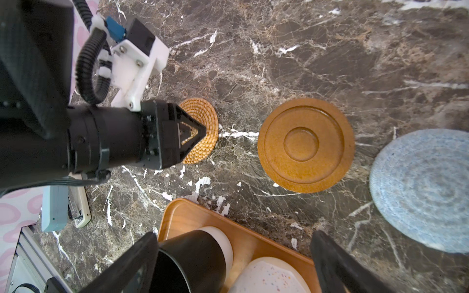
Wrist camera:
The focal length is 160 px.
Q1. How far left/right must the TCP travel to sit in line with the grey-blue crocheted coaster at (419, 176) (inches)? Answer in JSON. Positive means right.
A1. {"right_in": 7}

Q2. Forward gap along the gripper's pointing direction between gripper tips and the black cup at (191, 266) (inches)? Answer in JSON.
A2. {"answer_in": 1}

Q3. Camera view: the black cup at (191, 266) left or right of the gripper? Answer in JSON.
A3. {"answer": "left"}

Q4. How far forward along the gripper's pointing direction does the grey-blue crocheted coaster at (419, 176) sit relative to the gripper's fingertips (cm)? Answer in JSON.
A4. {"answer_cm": 7}

